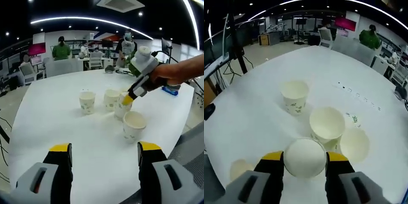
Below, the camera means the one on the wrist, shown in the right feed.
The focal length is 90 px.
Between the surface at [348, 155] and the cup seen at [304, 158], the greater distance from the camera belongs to the surface at [348, 155].
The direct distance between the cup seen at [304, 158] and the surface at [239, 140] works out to 22.9 centimetres.
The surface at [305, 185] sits 13.7 centimetres from the camera.
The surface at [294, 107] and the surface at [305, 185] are 20.2 centimetres apart.
